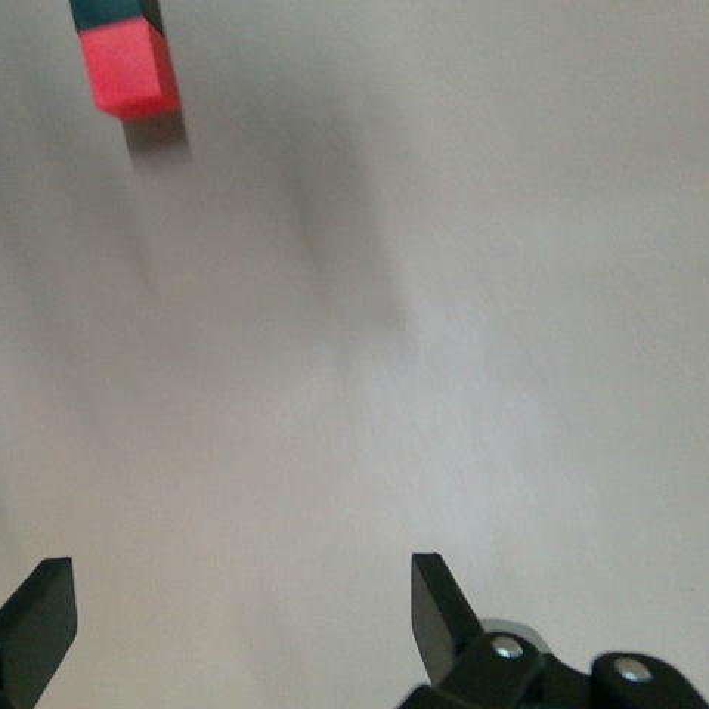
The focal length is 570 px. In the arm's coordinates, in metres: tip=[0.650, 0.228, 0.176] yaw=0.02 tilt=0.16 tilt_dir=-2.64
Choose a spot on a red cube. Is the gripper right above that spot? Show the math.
Red cube: pixel (130, 71)
Spot straight below the gripper: (302, 402)
Offset right in the picture ≈ -0.077 m
Offset up in the picture ≈ 0.172 m
Picture right, in the arm's axes = (cos(yaw), sin(yaw)) = (cos(0.02), sin(0.02)) = (1.000, 0.020)
Picture up, in the arm's axes = (-sin(yaw), cos(yaw)) = (-0.020, 1.000)
Move = offset right × picture right + offset up × picture up = -0.077 × (1.000, 0.020) + 0.172 × (-0.020, 1.000) = (-0.080, 0.170) m
Goal = tip + move = (0.650, 0.228) + (-0.080, 0.170) = (0.570, 0.398) m
Length of the move = √((-0.080)² + 0.170²) = 0.188 m
Lined up (within 0.02 m)? 0.188 ≥ 0.02, so no
